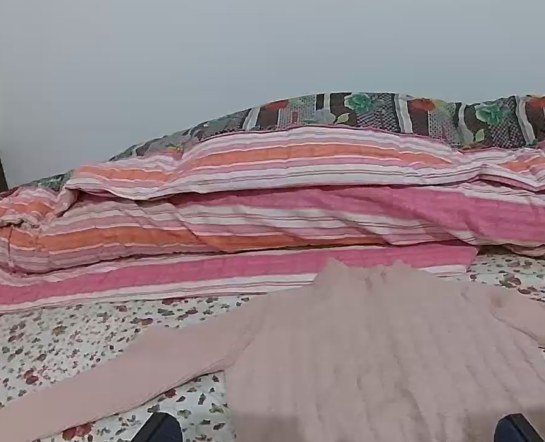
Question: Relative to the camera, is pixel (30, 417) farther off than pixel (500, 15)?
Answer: no

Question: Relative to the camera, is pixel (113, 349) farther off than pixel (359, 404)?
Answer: yes

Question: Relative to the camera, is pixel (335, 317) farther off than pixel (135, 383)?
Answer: yes

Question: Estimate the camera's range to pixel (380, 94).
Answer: approx. 29.3 in

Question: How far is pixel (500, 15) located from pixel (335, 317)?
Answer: approx. 32.1 in

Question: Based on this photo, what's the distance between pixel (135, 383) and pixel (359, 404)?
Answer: approx. 10.3 in

